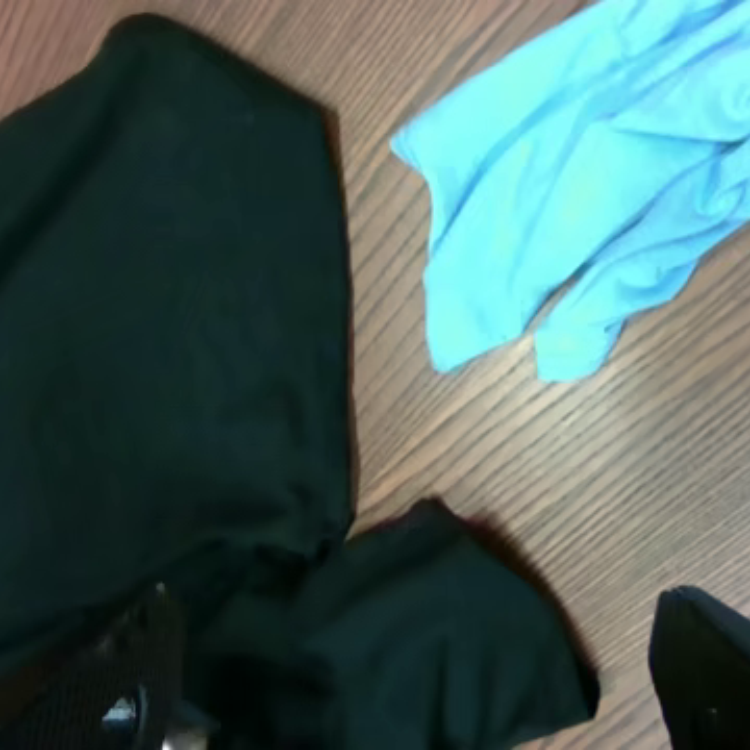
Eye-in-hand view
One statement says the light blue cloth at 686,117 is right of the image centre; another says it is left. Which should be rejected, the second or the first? the second
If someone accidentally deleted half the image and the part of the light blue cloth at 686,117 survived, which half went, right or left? left
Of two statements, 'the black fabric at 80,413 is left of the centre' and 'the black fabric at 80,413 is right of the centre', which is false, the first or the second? the second
